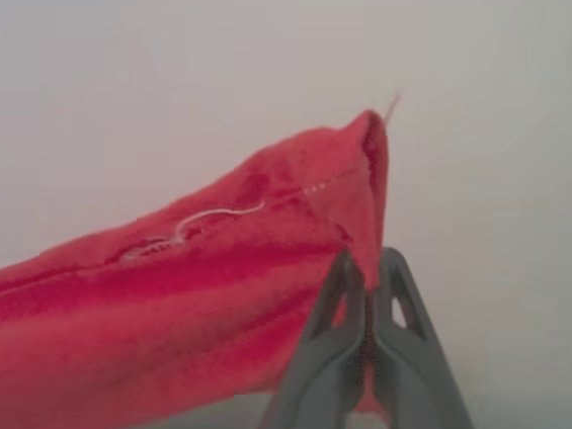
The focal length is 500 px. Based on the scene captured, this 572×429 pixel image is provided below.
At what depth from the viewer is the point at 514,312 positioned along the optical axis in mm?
333

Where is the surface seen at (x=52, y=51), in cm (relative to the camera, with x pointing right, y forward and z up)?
(-12.5, 28.2, 8.9)

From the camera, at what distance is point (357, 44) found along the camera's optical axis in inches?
10.11

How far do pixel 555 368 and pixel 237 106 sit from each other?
0.989 ft

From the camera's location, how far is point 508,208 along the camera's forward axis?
0.294 meters

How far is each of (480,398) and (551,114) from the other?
0.228 meters

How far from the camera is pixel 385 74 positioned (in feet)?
0.864

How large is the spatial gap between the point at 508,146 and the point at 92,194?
25.4 cm

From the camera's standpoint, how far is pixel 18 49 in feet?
0.934

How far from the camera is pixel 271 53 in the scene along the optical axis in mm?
266

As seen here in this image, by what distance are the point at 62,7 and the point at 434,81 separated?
0.200 meters

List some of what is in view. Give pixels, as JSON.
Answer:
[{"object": "garment", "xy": [70, 337]}]

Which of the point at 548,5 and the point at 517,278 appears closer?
the point at 548,5

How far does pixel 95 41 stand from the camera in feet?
0.907

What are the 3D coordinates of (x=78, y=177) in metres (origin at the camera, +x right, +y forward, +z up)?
(-0.125, 0.323, 0.023)

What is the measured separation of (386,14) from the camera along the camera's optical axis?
24.7cm

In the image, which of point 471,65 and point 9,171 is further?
point 9,171
